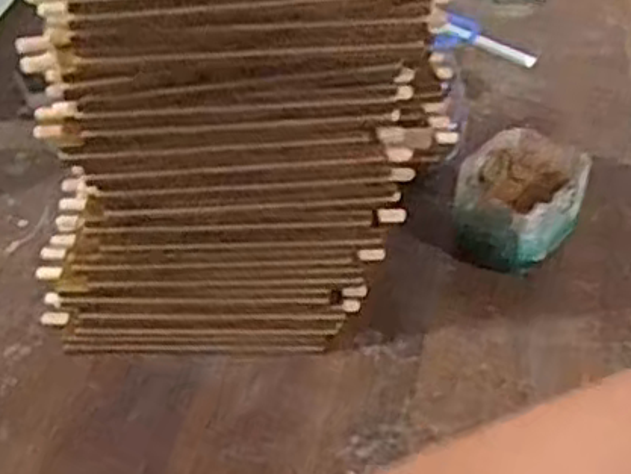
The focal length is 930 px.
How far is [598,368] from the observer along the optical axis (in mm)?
650

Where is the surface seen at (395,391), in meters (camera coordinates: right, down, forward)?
(0.052, 0.101, 0.618)

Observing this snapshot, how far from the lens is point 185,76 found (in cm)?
47.4

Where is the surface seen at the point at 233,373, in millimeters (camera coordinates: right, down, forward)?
(-55, 91, 621)

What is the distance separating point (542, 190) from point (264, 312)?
0.242 metres

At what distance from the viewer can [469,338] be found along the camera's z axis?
654mm

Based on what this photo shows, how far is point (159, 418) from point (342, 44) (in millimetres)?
264

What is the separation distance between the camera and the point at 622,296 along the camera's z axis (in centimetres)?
69.6

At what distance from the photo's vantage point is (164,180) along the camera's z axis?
1.766ft

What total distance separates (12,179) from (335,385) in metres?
0.346

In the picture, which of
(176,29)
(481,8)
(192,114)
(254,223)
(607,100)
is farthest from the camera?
(481,8)

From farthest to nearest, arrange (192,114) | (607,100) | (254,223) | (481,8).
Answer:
(481,8)
(607,100)
(254,223)
(192,114)

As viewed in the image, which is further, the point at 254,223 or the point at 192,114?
the point at 254,223

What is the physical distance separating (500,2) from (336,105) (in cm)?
59.7

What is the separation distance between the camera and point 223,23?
443 millimetres

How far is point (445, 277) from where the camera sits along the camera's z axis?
0.689m

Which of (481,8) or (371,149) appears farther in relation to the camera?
(481,8)

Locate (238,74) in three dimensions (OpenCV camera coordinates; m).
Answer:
(-0.040, -0.084, 0.480)

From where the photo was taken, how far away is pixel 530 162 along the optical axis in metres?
0.727

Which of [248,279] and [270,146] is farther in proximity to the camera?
[248,279]

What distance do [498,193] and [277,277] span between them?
0.211m

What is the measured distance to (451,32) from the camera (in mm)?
895

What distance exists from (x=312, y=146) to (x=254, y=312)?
0.445 ft
